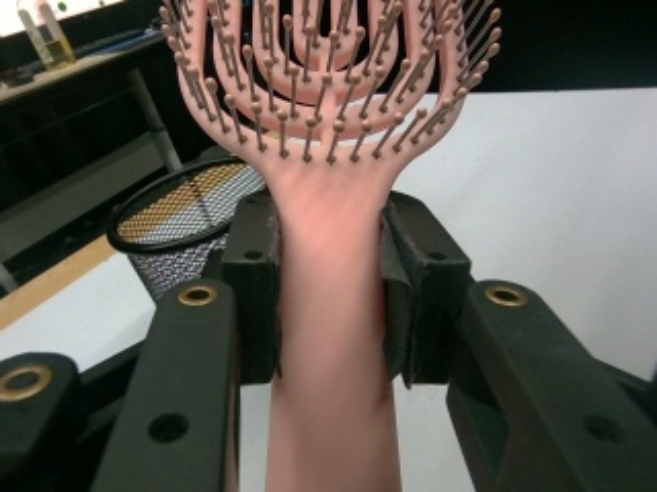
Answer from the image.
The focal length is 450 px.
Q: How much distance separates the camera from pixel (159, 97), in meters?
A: About 1.693 meters
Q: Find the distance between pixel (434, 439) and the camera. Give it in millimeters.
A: About 197 millimeters
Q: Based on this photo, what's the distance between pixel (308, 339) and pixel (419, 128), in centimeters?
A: About 5.1 centimeters
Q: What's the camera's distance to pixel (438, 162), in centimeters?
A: About 40.6 centimeters
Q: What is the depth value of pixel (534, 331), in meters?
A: About 0.065 meters
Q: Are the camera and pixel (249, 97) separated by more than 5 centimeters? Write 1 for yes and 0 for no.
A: 1
